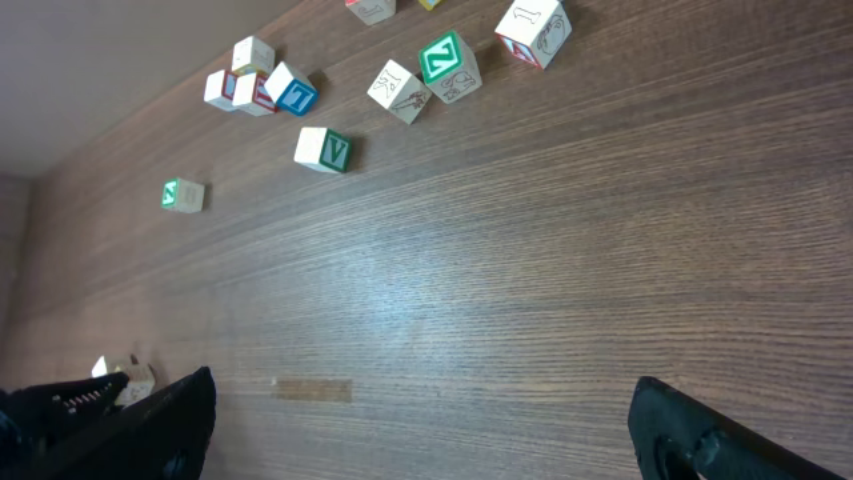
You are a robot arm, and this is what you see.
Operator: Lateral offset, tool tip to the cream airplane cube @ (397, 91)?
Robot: Should be 0.7 in to the left.
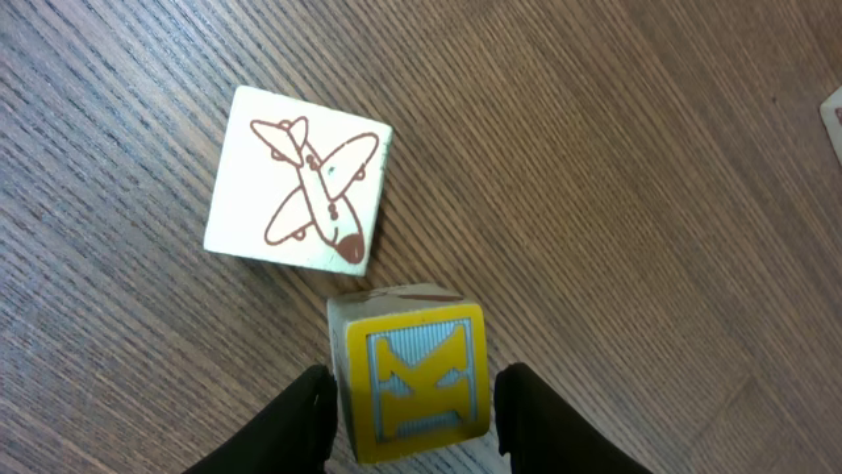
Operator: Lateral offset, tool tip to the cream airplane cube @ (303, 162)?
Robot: Should be 0.8 in to the left.
